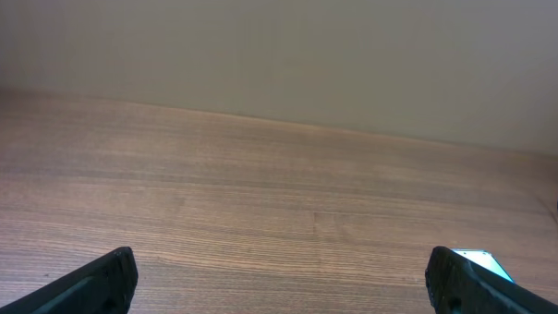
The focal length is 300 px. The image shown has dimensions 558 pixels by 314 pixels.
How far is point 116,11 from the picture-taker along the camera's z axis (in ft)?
1.711

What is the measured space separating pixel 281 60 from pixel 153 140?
0.270 metres

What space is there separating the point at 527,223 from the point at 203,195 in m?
0.465

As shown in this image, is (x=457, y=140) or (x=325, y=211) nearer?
(x=325, y=211)

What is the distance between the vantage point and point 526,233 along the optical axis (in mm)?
407

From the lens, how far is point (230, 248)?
31.7 cm

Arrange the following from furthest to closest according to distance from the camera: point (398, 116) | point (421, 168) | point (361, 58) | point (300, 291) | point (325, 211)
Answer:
point (398, 116) → point (361, 58) → point (421, 168) → point (325, 211) → point (300, 291)

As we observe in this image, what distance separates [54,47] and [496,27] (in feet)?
2.659

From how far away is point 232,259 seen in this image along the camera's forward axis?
1.007 feet

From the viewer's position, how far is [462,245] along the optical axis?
0.369 metres

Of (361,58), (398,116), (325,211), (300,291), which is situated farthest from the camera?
(398,116)

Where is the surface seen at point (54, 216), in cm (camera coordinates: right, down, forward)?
(-24.0, 6.4, 32.2)

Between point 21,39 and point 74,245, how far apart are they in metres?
0.471

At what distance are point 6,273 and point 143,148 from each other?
0.236m

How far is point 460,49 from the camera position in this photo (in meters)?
0.552

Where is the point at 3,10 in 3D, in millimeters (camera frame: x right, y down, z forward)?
(-473, -251, 519)

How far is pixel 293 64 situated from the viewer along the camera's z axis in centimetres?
56.9

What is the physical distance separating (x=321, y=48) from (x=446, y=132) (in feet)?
1.094

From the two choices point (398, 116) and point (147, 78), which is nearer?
point (147, 78)

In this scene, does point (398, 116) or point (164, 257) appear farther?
point (398, 116)

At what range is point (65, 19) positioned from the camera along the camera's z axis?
52.8 cm

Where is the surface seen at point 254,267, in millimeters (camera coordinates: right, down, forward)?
(-25, 111, 301)

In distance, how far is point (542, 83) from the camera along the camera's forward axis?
0.585 meters
